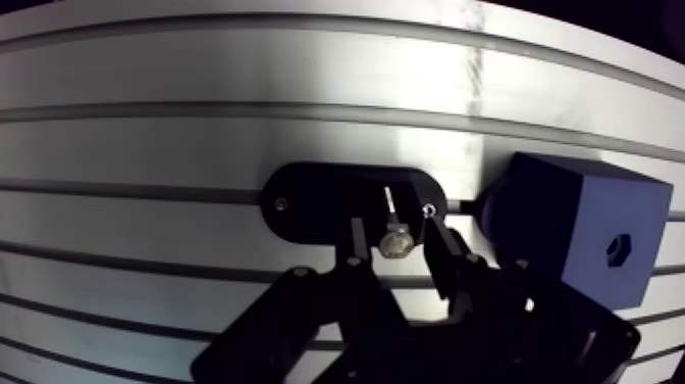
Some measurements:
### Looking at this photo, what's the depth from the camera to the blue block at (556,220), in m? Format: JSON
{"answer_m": 0.171}

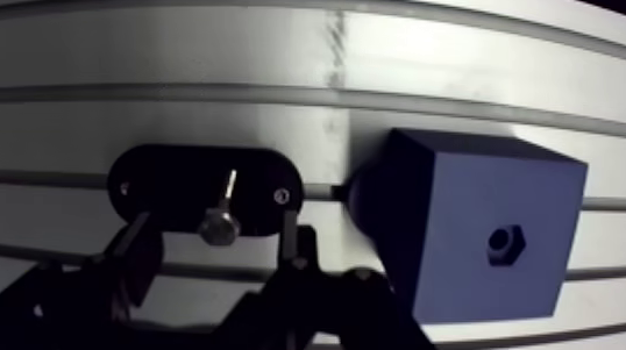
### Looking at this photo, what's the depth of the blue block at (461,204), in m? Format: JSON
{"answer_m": 0.167}

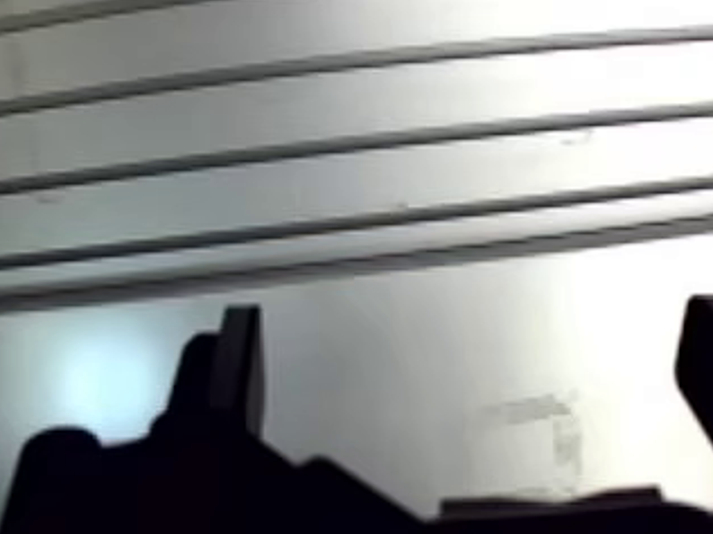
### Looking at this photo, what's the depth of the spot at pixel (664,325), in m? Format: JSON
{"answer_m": 0.572}

